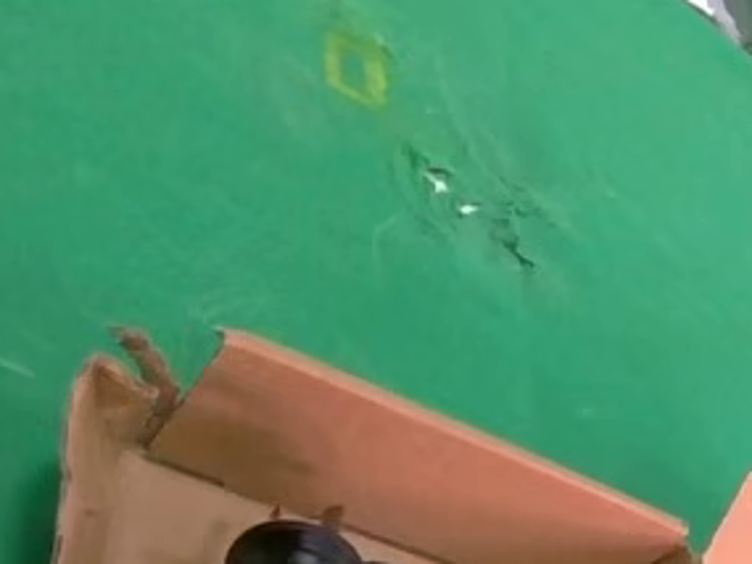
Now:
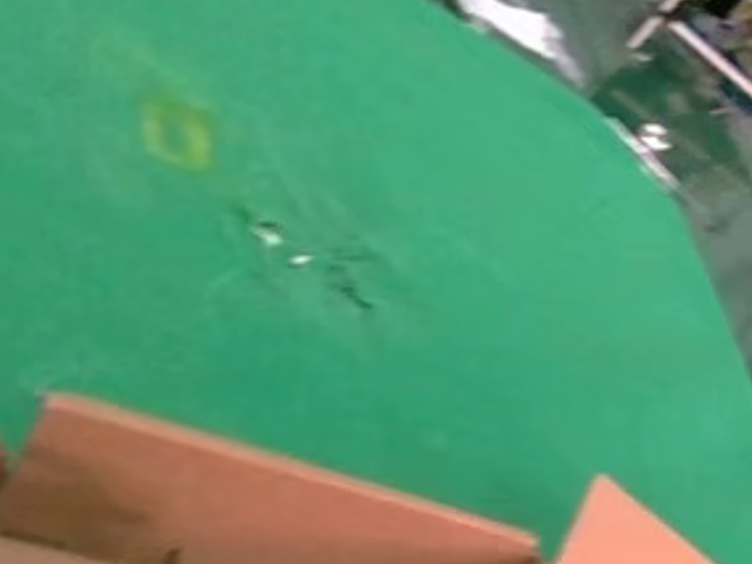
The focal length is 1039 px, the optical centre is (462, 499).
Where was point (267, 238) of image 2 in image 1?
[436, 184]
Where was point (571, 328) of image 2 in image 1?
[728, 306]
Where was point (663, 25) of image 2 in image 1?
out of view
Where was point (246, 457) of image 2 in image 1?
[413, 414]
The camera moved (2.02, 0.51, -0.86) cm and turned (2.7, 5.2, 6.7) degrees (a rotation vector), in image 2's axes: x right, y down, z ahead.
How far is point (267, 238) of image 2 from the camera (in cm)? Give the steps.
Match in image 1: (436, 184)
Lens distortion: small
Corrected for the turn = (436, 184) rotated by (-2.7, -5.2, -6.7) degrees = (309, 245)
Shift in x = 309 - 267 = 42 px
Pixels from centre = 309 - 462 = -153 px
Depth = (focal length * move right - pixels from centre * move ahead) / shift = (1039 * 2.02 - (-153) * (-0.86)) / 42 = (2098.78 - 131.58) / 42 = 1967.2 / 42 = 46.8 cm
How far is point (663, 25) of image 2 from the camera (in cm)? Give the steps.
Match in image 1: out of view, so can't triangulate
Depth: about 433.6 cm
